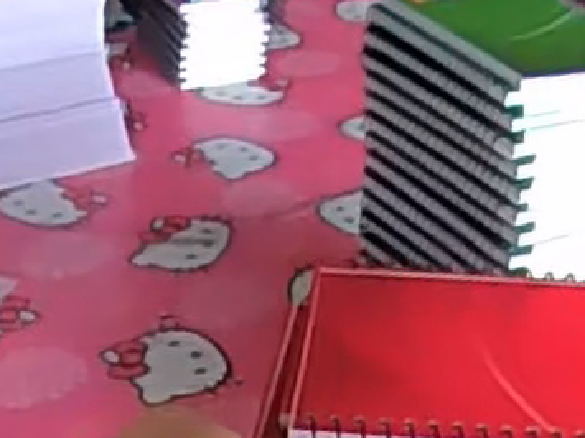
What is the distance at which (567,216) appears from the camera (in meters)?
0.57

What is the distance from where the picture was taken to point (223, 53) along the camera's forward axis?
1.26 meters

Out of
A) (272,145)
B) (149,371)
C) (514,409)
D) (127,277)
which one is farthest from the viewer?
(272,145)

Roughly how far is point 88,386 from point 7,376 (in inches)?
2.16

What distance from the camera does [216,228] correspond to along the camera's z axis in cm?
100.9

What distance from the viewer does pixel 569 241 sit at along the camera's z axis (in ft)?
1.88

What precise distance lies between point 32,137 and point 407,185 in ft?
1.70

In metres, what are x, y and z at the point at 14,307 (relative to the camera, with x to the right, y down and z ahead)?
(-0.198, 0.063, 0.905)

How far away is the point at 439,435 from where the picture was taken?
317 mm

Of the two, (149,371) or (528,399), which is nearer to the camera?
(528,399)

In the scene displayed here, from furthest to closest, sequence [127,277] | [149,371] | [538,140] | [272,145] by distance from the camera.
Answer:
[272,145] → [127,277] → [149,371] → [538,140]

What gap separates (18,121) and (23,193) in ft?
0.20

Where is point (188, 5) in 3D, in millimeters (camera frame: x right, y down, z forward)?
(-102, -209, 1250)

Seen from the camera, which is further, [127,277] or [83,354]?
[127,277]

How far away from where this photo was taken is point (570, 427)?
319 mm

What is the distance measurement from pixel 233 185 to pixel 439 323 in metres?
0.73

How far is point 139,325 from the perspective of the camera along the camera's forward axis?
2.902 feet

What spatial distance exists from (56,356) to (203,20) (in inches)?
19.72

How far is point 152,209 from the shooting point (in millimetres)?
1049

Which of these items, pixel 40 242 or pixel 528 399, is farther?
pixel 40 242

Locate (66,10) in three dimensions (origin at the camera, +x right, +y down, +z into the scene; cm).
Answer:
(-18.6, -17.2, 105.3)

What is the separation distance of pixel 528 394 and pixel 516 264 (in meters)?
0.24

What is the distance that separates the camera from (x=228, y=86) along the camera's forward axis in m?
1.27
